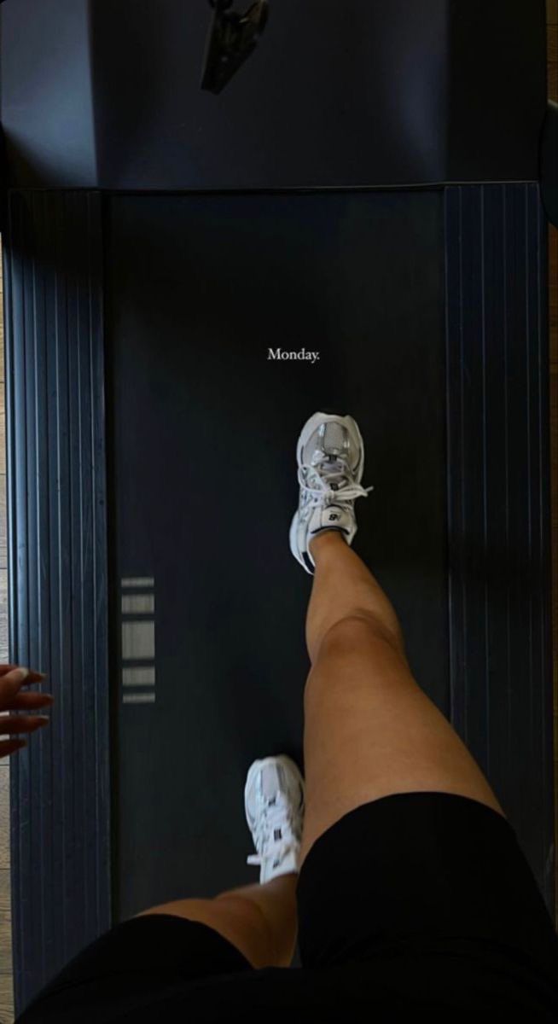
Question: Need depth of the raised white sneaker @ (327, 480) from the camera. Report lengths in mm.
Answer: It's roughly 1787 mm from the lens.

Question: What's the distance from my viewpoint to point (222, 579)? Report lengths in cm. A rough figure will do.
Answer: Around 184 cm.

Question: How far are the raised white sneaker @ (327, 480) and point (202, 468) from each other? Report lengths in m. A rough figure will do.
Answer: My estimate is 0.21 m.

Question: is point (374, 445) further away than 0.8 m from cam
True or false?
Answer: true

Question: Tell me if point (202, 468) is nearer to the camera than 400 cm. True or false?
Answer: true

